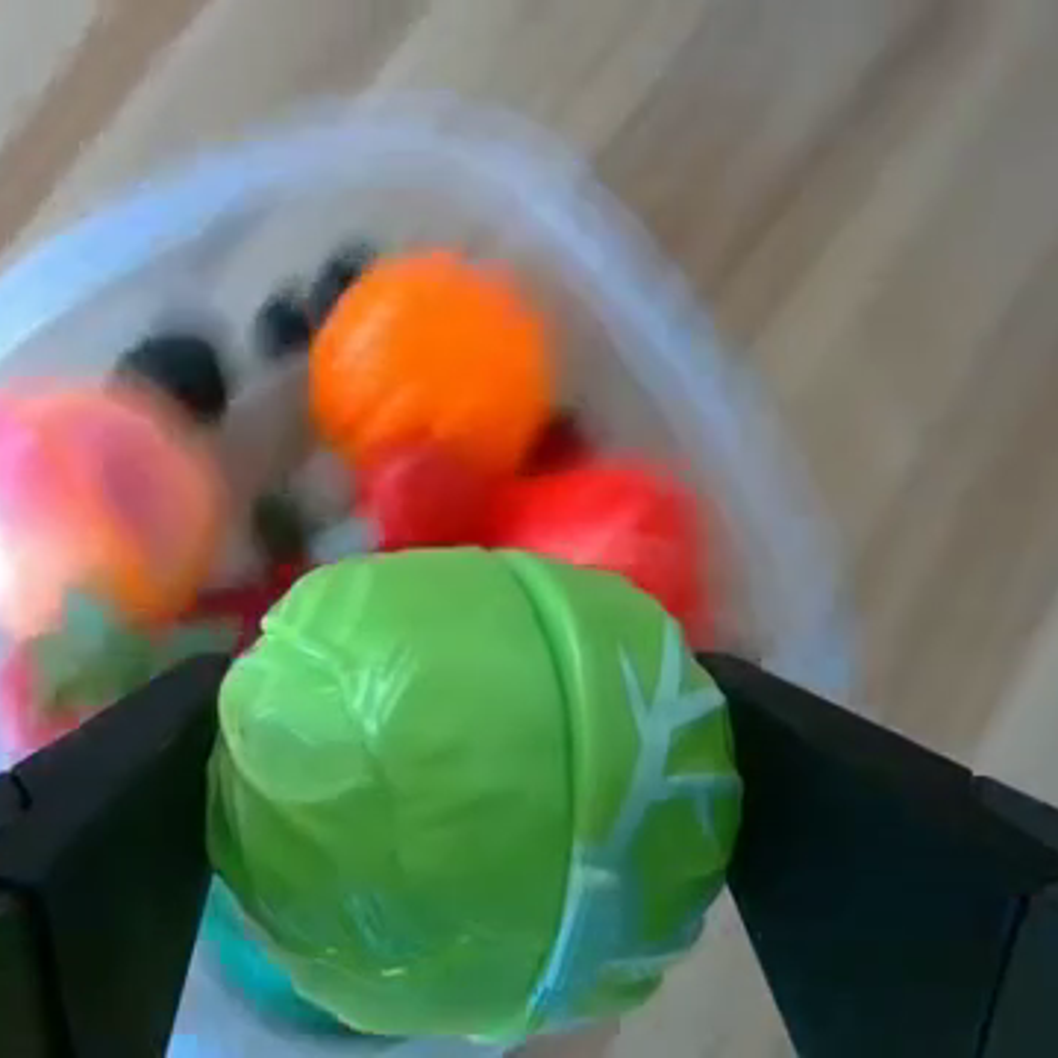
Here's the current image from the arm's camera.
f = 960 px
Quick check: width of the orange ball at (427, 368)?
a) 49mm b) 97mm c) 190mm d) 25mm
a)

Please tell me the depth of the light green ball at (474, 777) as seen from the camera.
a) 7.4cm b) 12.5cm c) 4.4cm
a)

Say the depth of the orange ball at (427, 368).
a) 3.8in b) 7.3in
b)

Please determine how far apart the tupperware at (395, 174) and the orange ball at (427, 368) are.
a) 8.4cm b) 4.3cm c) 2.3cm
a)

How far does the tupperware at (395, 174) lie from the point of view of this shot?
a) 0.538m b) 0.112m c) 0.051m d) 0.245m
d)

